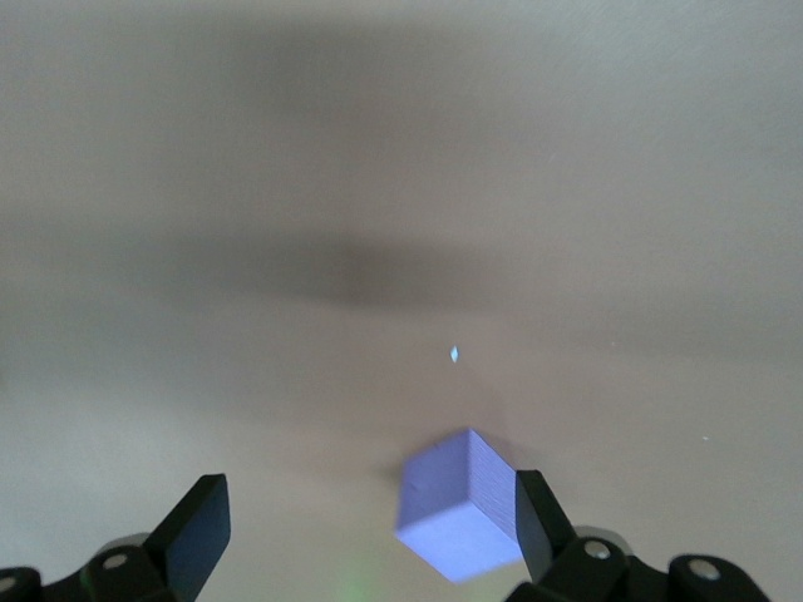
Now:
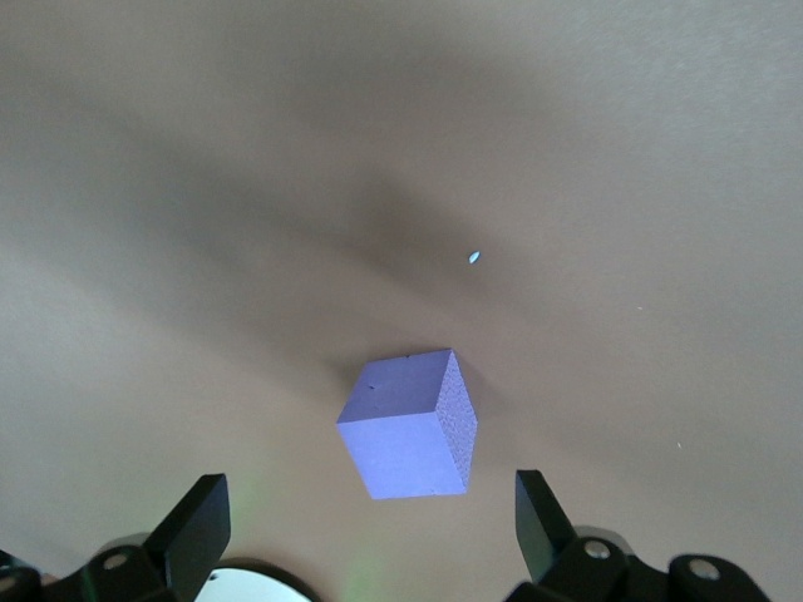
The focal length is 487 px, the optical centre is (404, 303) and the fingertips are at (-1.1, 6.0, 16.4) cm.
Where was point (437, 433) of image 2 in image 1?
[481, 518]
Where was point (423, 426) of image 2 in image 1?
[467, 515]
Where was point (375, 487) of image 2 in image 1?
[450, 572]
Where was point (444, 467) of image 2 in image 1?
[499, 540]
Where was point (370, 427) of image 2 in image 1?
[424, 528]
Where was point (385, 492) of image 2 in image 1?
[460, 573]
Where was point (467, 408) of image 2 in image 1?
[503, 470]
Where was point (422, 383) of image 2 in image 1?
[454, 473]
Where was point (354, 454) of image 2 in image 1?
[421, 553]
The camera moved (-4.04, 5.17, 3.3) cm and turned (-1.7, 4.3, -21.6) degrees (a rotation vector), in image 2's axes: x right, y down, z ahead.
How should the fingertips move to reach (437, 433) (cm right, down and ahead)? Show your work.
Same point in image 1: (481, 518)
Lens distortion: small
With the camera's turn undone = (481, 518) rotated by (1.7, -4.3, 21.6) degrees = (364, 507)
Disparity in y = 507 - 433 = 74 px
Pixels from centre = 507 - 303 = 204 px
Depth = (focal length · move down - pixels from centre · move ahead) / disparity = (487 · 5.17 - 204 · 3.3) / 74 = (2517.79 - 673.2) / 74 = 1844.59 / 74 = 24.9 cm
Right of the camera = (x - centre x) · depth / focal length = (437 - 404) · 24.9 / 487 = 1.7 cm
Down from the camera = (y - centre y) · depth / focal length = (433 - 303) · 24.9 / 487 = 6.6 cm
Offset = (right, down, depth) - fingertips = (1.7, 6.6, 24.9) - (-1.1, 6.0, 16.4) = (2.8, 0.6, 8.5) cm
If I closed now, would that point be between the fingertips? no
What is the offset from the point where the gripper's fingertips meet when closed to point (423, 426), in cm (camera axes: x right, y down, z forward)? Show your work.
Same point in image 1: (467, 515)
Lens distortion: small
With the camera's turn undone = (467, 515) rotated by (1.7, -4.3, 21.6) degrees = (352, 500)
Disparity in y = 500 - 426 = 74 px
Pixels from centre = 500 - 303 = 197 px
Depth = (focal length · move down - pixels from centre · move ahead) / disparity = (487 · 5.17 - 197 · 3.3) / 74 = (2517.79 - 650.1) / 74 = 1867.69 / 74 = 25.2 cm
Right of the camera = (x - centre x) · depth / focal length = (423 - 404) · 25.2 / 487 = 1.0 cm
Down from the camera = (y - centre y) · depth / focal length = (426 - 303) · 25.2 / 487 = 6.4 cm
Offset = (right, down, depth) - fingertips = (1.0, 6.4, 25.2) - (-1.1, 6.0, 16.4) = (2.1, 0.4, 8.8) cm
If I closed now, would that point be between the fingertips? no
